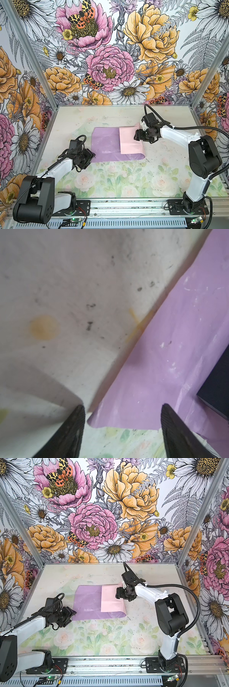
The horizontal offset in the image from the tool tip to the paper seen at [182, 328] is 6.2 centimeters right.
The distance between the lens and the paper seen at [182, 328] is 13.1 centimeters.
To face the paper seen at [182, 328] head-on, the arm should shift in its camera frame up.
